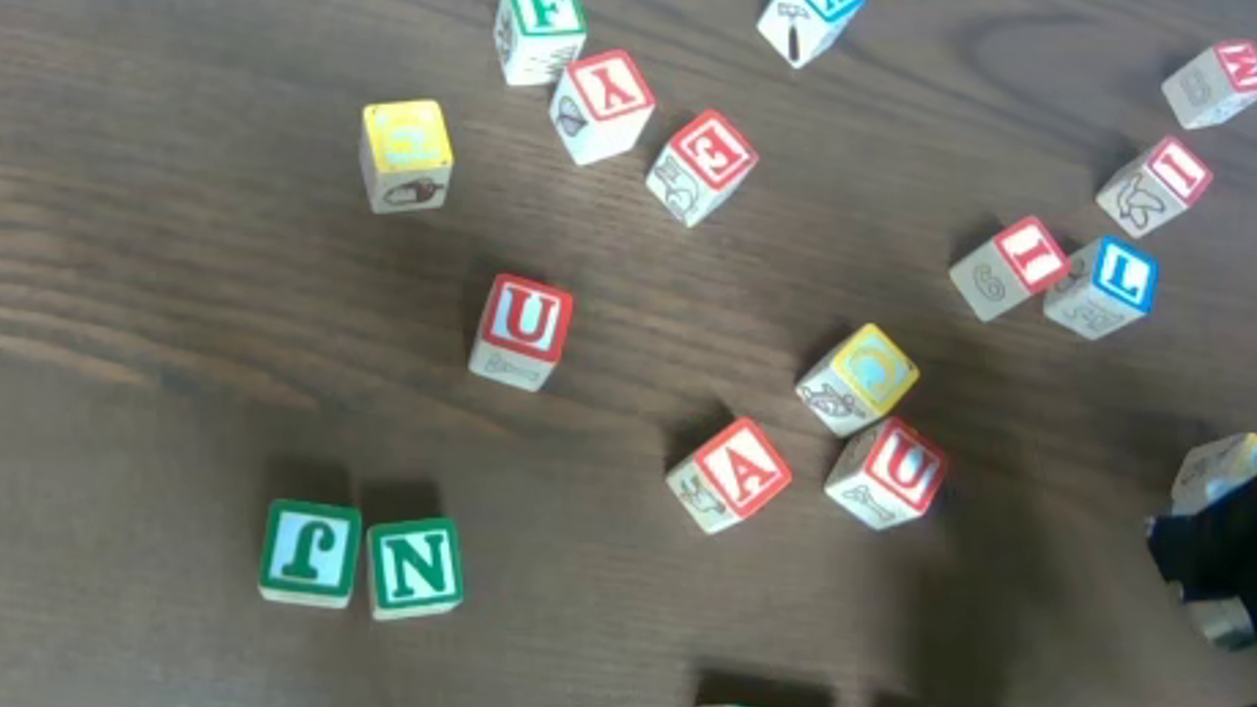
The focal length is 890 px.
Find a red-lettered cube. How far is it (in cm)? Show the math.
Position in the image: (735, 475)
Endpoints: (689, 509), (772, 446)
Apparent span = sqrt((772 - 689)^2 + (509 - 446)^2) = 104 px
Physical span: about 3.9 cm
Distance from the camera = focal length * physical span / apparent span = 890 * 3.9 / 104 = 33.4 cm
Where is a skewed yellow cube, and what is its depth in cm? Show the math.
Position in the image: (406, 146)
Endpoints: (408, 102), (408, 209)
Apparent span = 209 - 102 = 107 px
Physical span: about 4.0 cm
Distance from the camera = focal length * physical span / apparent span = 890 * 4.0 / 107 = 33.3 cm
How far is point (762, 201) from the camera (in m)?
0.406
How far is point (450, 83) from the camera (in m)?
0.389
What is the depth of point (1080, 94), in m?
0.468
